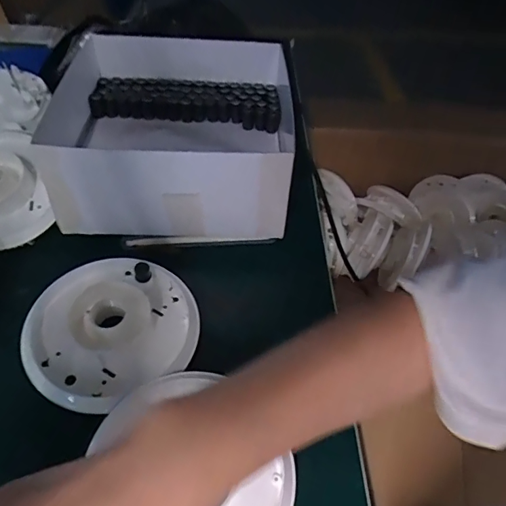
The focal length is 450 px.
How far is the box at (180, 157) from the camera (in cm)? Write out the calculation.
Edge pixels: (31, 142), (294, 140)
Actual size ≈ 25.8 cm
Apparent size = √((294 - 31)² + (142 - 140)²) = 263 px
Depth = focal length · actual size / apparent size = 450 · 25.8 / 263 = 44.1 cm
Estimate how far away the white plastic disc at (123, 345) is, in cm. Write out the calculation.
Edge pixels: (21, 332), (200, 332)
Actual size ≈ 13.4 cm
Apparent size = 200 - 21 = 179 px
Depth = focal length · actual size / apparent size = 450 · 13.4 / 179 = 33.7 cm
